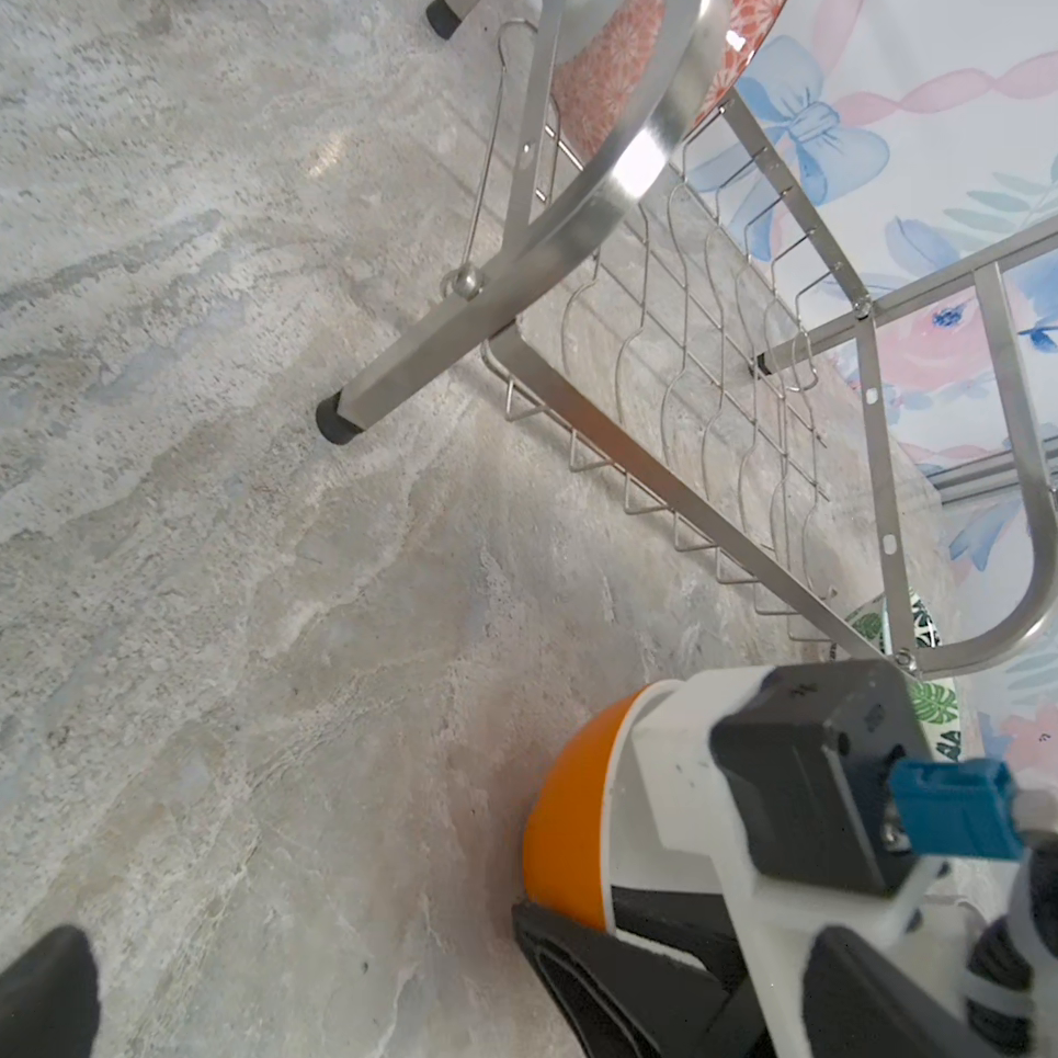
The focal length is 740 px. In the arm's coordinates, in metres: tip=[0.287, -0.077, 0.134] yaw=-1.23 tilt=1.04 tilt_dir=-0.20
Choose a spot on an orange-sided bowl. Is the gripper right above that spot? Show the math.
Orange-sided bowl: pixel (572, 814)
Going straight down, the gripper lands at: (114, 913)
Offset right in the image ≈ 0.121 m
Offset up in the image ≈ 0.023 m
Image right, in the arm's axes = (cos(yaw), sin(yaw)) = (cos(-1.23), sin(-1.23)) = (0.334, -0.942)
Image up, in the arm's axes = (-sin(yaw), cos(yaw)) = (0.942, 0.334)
Move = offset right · image right + offset up · image up = 0.121 · (0.334, -0.942) + 0.023 · (0.942, 0.334) = (0.062, -0.106) m
New position = tip + move = (0.287, -0.077) + (0.062, -0.106) = (0.349, -0.183) m
Distance to move = √(0.062² + (-0.106)²) = 0.123 m
Lined up (within 0.02 m)? 0.123 ≥ 0.02, so no
